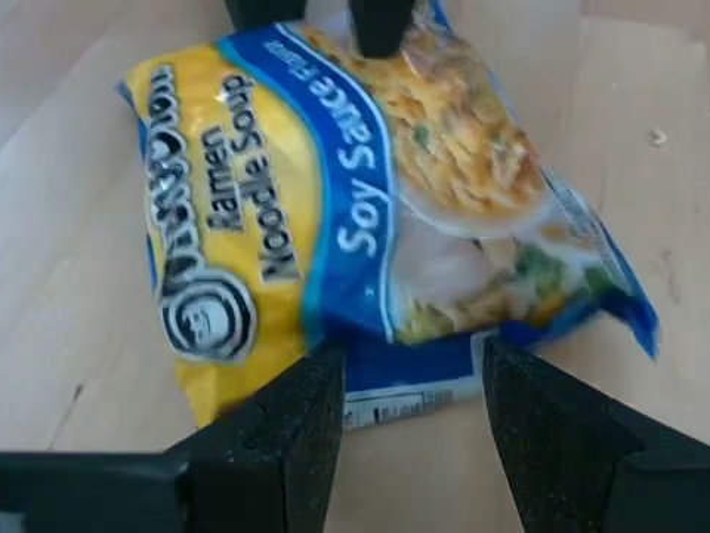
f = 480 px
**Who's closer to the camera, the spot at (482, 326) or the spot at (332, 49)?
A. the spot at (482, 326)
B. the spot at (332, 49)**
A

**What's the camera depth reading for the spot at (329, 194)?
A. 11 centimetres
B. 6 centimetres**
A

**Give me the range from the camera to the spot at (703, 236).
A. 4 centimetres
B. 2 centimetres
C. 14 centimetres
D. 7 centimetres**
C

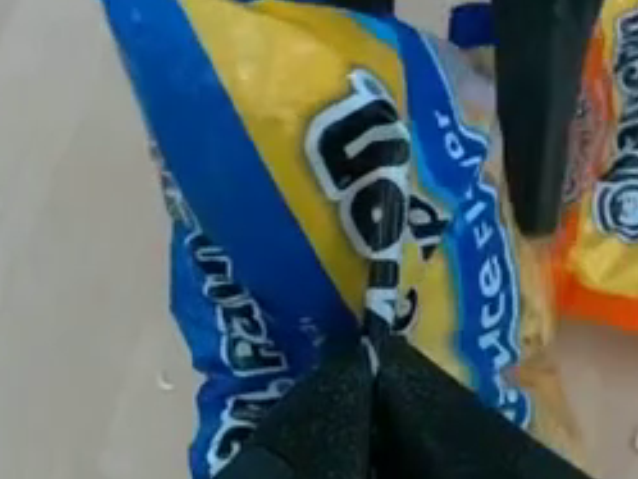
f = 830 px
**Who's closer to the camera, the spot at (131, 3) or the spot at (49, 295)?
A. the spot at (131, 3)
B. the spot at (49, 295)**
A

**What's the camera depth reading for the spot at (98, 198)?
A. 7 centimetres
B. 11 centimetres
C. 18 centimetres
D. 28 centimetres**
D

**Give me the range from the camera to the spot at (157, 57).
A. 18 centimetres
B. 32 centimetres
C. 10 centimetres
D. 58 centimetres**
C

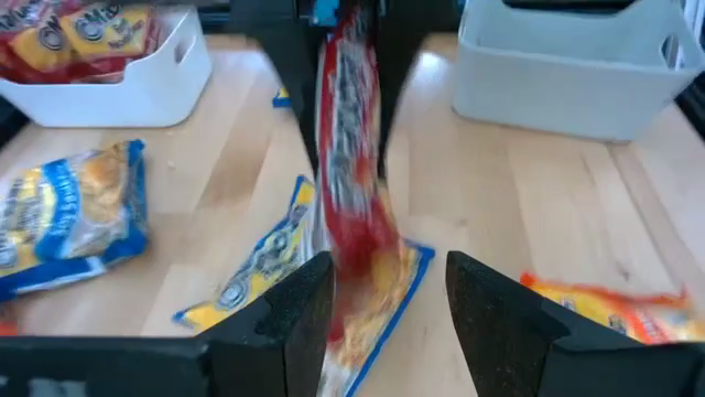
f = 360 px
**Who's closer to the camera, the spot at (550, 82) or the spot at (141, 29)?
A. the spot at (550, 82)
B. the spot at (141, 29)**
A

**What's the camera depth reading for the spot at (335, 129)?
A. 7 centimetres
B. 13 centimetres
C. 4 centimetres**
B

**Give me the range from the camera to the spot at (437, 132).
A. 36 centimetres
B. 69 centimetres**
A

